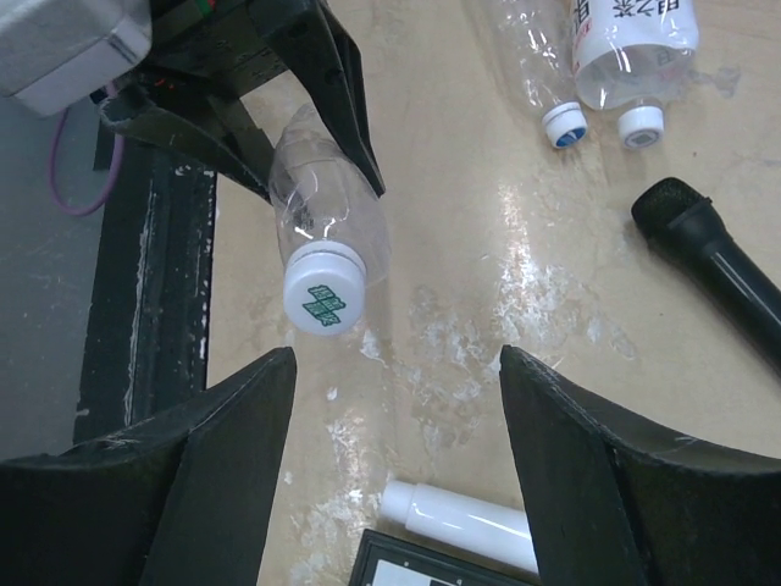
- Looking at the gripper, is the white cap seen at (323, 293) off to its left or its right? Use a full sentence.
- Compared with the jaws, the white cap seen at (323, 293) is off to the left.
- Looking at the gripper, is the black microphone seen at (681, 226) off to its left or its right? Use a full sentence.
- Compared with the jaws, the black microphone seen at (681, 226) is off to the right.
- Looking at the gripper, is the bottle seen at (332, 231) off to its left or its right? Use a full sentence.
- Compared with the jaws, the bottle seen at (332, 231) is off to the left.
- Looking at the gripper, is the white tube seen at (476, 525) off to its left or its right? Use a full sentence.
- Compared with the jaws, the white tube seen at (476, 525) is off to the right.
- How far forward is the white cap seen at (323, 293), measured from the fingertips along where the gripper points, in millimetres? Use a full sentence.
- The approach depth from the fingertips to the white cap seen at (323, 293) is about 27 mm.
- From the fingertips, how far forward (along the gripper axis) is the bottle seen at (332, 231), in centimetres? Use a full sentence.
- Along the gripper's pointing direction, the bottle seen at (332, 231) lies ahead of the fingertips by 5.9 cm.
